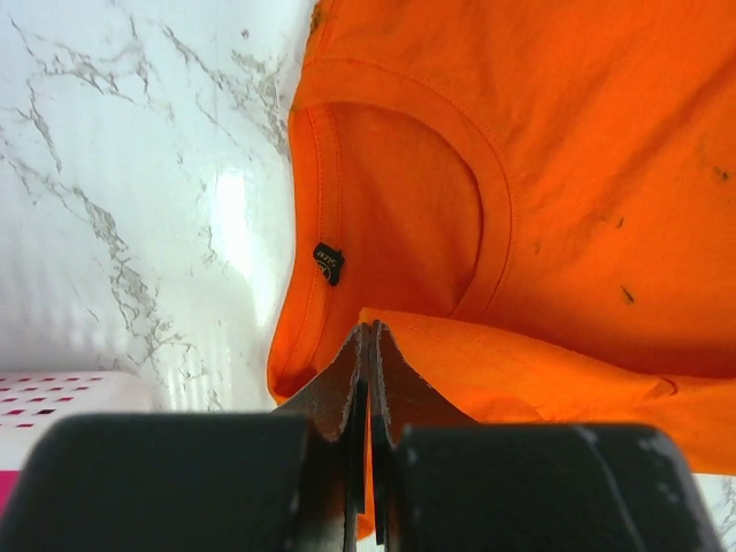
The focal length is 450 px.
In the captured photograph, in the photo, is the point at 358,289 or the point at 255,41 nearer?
the point at 255,41

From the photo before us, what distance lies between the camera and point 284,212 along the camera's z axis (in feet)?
0.721

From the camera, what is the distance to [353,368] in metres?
0.104

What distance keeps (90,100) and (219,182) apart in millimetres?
62

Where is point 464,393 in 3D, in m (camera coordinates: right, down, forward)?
(0.050, 0.065, 0.253)

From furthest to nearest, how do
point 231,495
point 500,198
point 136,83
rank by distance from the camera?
1. point 500,198
2. point 136,83
3. point 231,495

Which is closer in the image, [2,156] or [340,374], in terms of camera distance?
[340,374]

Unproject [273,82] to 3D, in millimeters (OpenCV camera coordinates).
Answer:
(-45, -87, 201)

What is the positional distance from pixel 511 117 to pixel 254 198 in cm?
12.9

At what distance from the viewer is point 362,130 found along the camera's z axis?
20.8 cm

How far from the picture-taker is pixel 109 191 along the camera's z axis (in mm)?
206

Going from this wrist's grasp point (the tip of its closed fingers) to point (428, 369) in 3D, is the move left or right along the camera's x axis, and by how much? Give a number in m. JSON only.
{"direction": "right", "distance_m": 0.030}

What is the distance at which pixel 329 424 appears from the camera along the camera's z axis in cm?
7.2

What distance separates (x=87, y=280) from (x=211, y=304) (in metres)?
0.059

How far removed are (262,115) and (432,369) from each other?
15.2 cm

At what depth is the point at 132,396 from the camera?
0.213m

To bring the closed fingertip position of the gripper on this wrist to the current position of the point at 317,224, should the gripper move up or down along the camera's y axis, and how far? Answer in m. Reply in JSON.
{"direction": "up", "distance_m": 0.044}

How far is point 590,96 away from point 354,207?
0.127 meters

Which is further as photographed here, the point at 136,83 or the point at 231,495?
the point at 136,83

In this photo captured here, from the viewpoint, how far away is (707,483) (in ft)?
1.048

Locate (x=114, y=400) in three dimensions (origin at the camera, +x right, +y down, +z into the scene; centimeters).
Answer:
(-11.4, 5.4, 19.6)

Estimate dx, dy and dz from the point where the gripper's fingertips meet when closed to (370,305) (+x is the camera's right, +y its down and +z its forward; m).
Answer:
(0.000, -0.004, 0.087)

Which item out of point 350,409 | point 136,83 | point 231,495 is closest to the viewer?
point 231,495

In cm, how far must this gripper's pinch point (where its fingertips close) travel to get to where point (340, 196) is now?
9.1

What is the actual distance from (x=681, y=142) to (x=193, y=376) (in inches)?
11.21

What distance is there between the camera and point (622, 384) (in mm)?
267

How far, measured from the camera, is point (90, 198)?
206 millimetres
